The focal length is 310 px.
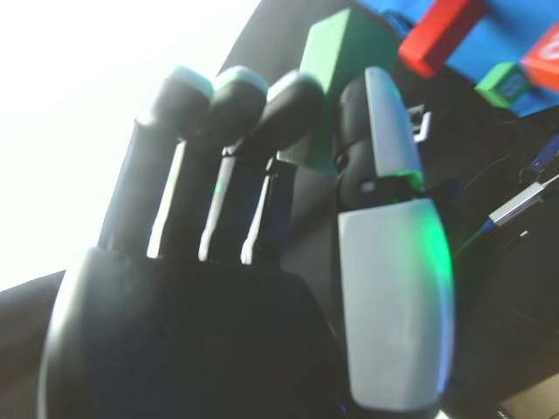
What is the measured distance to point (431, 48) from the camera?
238mm
